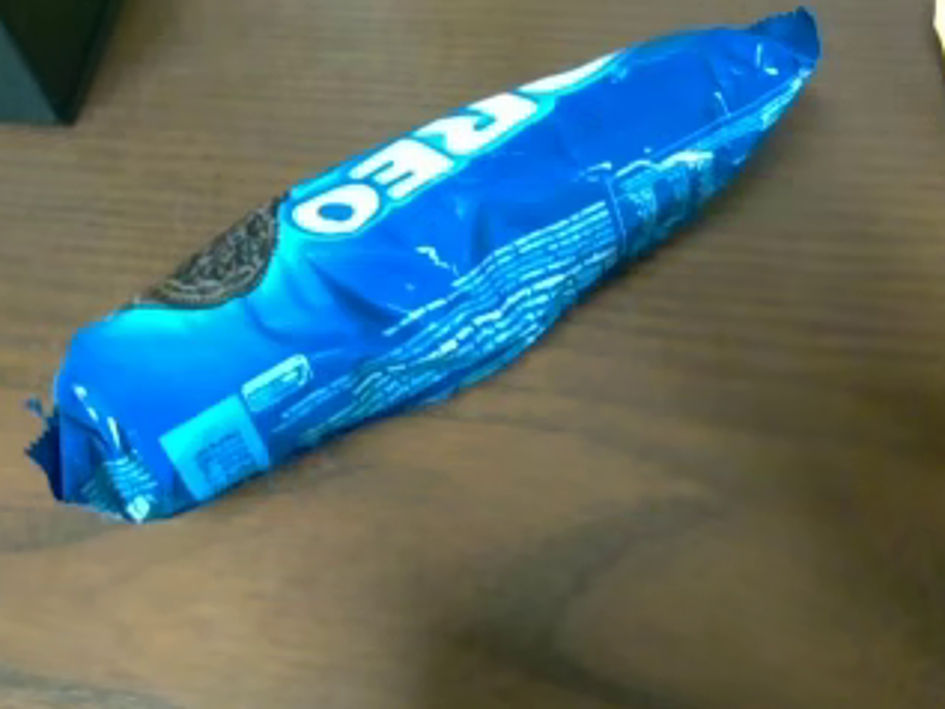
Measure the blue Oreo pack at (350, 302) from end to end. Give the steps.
Real span ≈ 17.4 cm
Opposite edges: (37, 459), (810, 73)
Span in the image = √((810 − 37)² + (459 − 73)²) = 864 px
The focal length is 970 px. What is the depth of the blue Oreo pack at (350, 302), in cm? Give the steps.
Distance = focal length × real span / span in the image = 970 × 17.4 / 864 = 19.5 cm
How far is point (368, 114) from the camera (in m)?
0.254
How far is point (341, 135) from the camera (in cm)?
25.2
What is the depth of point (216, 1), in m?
0.273
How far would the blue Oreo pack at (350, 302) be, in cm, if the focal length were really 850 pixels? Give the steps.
Distance = focal length × real span / span in the image = 850 × 17.4 / 864 = 17.1 cm
